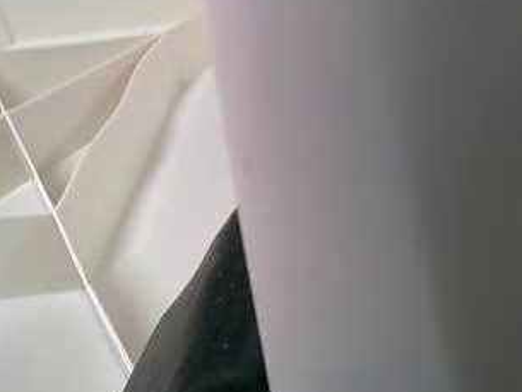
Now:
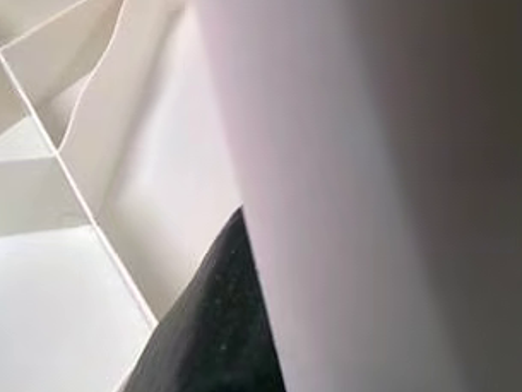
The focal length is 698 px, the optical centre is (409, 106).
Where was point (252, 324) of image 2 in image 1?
on the gripper
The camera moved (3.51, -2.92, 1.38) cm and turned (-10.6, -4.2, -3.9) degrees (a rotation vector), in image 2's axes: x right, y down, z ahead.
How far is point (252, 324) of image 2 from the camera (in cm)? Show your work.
In image 1: it moves with the camera, so can't triangulate
Depth: about 6.0 cm
